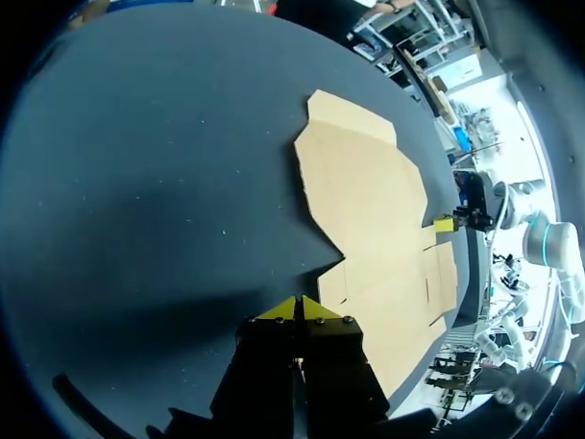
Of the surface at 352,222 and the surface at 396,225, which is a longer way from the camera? the surface at 396,225
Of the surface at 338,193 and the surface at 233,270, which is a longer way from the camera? the surface at 338,193
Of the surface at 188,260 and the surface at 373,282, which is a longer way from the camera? the surface at 373,282
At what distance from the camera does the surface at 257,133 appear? 154 mm
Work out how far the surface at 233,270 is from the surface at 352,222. 120 mm
